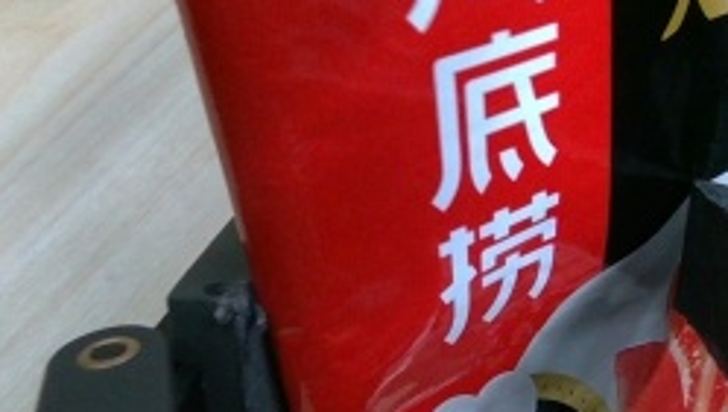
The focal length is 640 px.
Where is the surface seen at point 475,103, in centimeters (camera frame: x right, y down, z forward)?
(1.1, -1.0, 6.0)

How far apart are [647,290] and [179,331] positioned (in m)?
0.059

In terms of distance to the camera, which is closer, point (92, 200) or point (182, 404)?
point (182, 404)

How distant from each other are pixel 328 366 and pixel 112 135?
0.116 meters

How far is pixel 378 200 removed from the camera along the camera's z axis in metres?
0.061

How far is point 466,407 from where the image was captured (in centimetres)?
7.5

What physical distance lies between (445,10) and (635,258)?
0.044m

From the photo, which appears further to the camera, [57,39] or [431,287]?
[57,39]

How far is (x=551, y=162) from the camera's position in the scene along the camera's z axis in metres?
0.066

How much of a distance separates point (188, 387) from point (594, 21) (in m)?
0.057

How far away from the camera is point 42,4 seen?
0.172 meters

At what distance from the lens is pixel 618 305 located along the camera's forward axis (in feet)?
0.263

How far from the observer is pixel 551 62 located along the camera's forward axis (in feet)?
0.203

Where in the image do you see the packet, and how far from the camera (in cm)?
(472, 130), 6.1 cm

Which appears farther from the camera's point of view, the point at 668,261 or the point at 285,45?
the point at 668,261

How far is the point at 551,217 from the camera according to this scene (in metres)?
0.069

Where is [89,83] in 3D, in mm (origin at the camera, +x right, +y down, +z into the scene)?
(-67, -30, 165)

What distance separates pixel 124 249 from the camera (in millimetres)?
151
